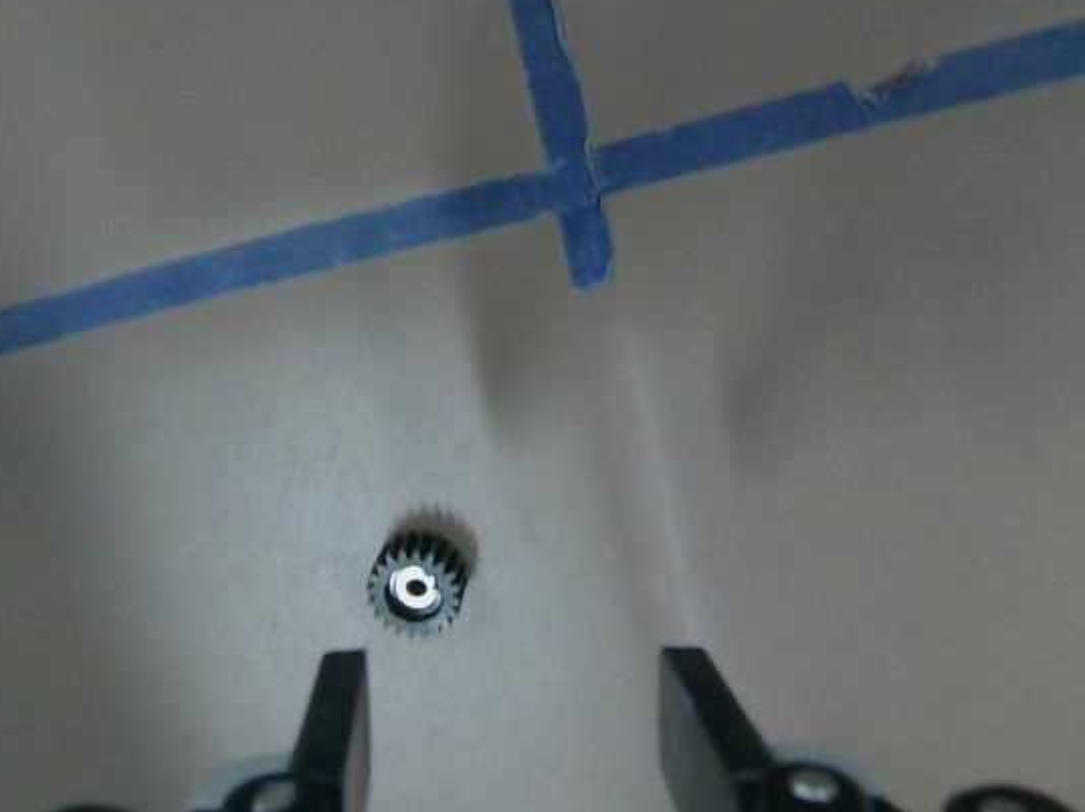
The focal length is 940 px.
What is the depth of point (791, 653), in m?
0.21
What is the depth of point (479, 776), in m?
0.23
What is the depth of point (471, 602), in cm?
22.0
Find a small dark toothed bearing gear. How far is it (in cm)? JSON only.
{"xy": [419, 574], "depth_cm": 21.7}
